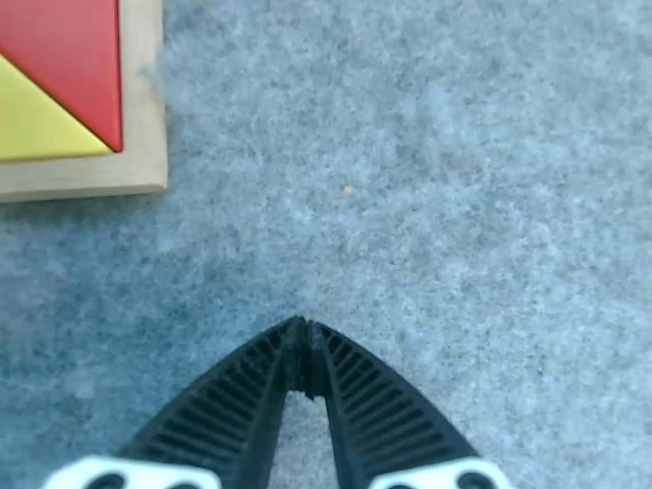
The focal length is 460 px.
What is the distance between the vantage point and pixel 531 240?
140 mm

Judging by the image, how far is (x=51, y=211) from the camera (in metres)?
0.135

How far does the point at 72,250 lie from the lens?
133mm

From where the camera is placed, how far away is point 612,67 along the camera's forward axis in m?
0.147

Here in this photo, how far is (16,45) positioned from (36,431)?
0.108 metres

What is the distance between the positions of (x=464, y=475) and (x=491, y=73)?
11.8cm

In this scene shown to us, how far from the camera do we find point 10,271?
0.131 metres

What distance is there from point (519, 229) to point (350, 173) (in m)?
0.054

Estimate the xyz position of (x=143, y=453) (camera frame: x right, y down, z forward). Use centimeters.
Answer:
(-3.4, 3.6, 8.0)

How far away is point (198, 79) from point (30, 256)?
71 millimetres

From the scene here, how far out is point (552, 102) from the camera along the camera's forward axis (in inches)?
5.71

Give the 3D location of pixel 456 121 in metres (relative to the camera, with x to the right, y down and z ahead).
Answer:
(0.037, -0.038, 0.143)

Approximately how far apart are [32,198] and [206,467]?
95mm

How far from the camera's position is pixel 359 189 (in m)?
0.139

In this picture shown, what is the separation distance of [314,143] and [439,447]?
0.092m

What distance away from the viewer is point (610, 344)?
13.8 centimetres

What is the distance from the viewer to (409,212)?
0.457 ft

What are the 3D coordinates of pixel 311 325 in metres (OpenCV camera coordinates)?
(-0.007, 0.022, 0.127)
